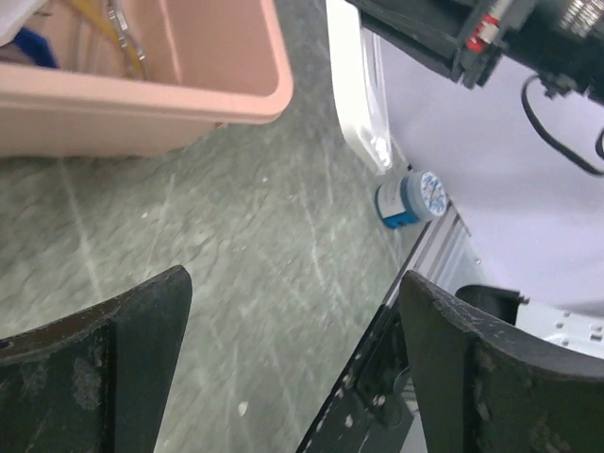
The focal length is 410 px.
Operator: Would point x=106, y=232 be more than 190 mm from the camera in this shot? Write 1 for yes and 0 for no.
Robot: 1
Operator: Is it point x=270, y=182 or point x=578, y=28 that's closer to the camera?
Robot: Going with point x=578, y=28.
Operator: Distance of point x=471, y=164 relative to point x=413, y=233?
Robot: My estimate is 153 mm.
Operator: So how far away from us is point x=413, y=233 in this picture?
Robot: 593 mm from the camera.
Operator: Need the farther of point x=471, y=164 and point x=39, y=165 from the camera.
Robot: Point x=471, y=164 is further.
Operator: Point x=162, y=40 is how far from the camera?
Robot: Depth: 336 mm.
